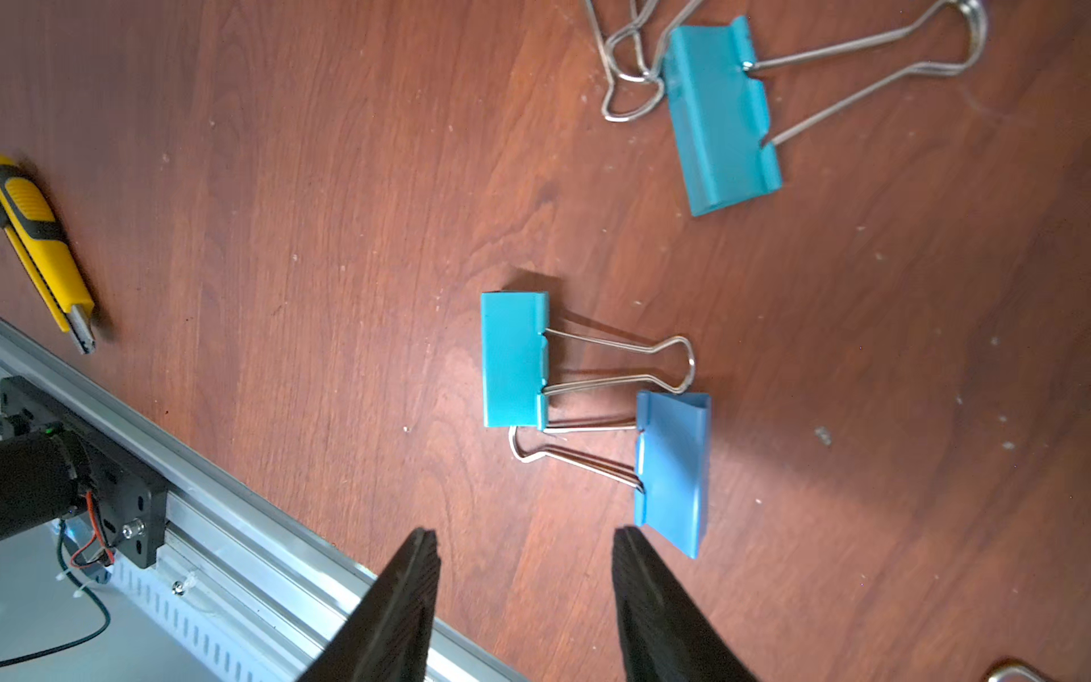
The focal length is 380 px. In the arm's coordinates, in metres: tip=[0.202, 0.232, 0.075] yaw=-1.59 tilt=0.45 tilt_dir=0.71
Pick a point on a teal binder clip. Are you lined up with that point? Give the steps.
Teal binder clip: at (517, 391)
Where the gripper would land: (582, 443)
Gap right in the image ~ -0.023 m
Gap up in the image ~ 0.023 m
Image right, in the arm's axes = (cos(yaw), sin(yaw)) = (cos(-1.59), sin(-1.59)) = (-0.019, -1.000)
Image up, in the arm's axes = (-sin(yaw), cos(yaw)) = (1.000, -0.019)
Move = gap right * image right + gap up * image up = -0.023 * (-0.019, -1.000) + 0.023 * (1.000, -0.019) = (0.023, 0.023) m
Goal = tip + move = (0.202, 0.232) + (0.023, 0.023) = (0.225, 0.255) m
Distance to move = sqrt(0.023**2 + 0.023**2) = 0.033 m
Lined up (within 0.02 m)? 0.033 >= 0.02, so no
